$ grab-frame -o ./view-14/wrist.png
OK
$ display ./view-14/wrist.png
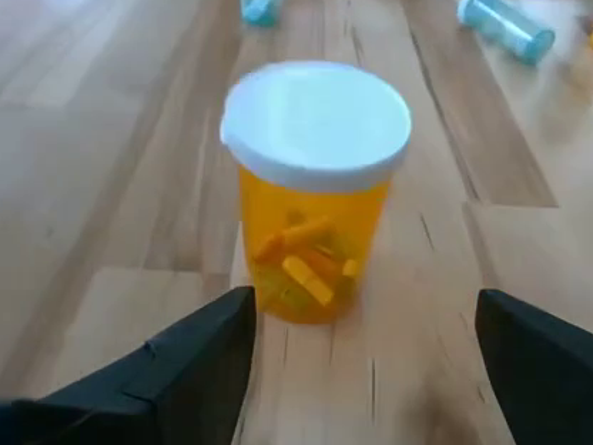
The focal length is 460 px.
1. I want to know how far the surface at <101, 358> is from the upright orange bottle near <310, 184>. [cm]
around 8.5 cm
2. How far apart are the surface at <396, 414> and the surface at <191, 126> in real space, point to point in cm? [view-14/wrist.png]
around 15.2 cm
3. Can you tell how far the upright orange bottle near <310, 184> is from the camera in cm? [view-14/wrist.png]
around 10.0 cm
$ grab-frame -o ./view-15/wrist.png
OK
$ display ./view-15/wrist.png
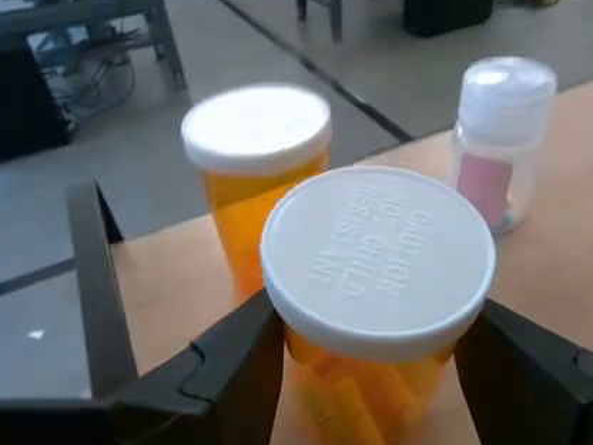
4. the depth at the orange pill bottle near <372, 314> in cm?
around 7.7 cm
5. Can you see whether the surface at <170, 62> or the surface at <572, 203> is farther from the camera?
the surface at <170, 62>
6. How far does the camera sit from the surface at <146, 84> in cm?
around 302.0 cm
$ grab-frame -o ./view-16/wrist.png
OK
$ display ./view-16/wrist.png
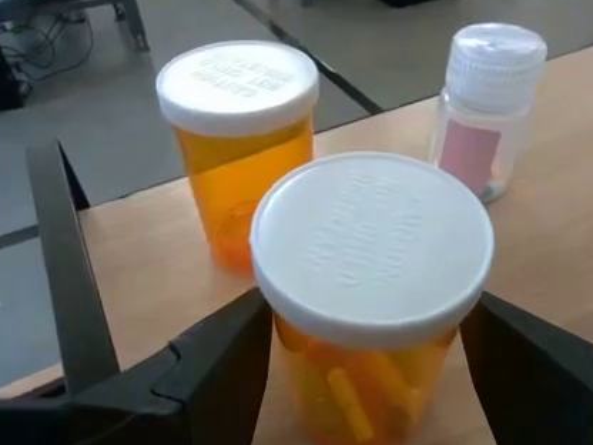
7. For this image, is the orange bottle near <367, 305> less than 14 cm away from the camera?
yes
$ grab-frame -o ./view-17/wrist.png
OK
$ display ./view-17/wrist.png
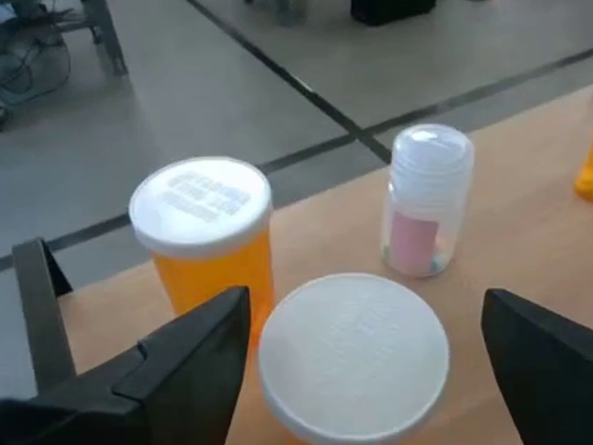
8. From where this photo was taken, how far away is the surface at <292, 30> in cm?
around 318.7 cm
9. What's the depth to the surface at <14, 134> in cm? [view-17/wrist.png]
around 238.2 cm
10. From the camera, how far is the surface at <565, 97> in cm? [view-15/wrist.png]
around 26.7 cm
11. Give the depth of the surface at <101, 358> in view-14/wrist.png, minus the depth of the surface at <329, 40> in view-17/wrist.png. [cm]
-290.0 cm
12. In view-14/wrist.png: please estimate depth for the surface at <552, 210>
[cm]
around 18.6 cm
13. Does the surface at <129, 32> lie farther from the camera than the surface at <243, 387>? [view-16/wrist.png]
yes
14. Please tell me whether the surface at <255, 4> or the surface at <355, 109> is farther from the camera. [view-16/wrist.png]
the surface at <255, 4>
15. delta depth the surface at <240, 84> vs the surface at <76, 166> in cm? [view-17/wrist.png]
around 49.2 cm
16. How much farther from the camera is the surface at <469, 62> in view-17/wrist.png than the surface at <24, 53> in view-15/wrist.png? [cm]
38.7 cm
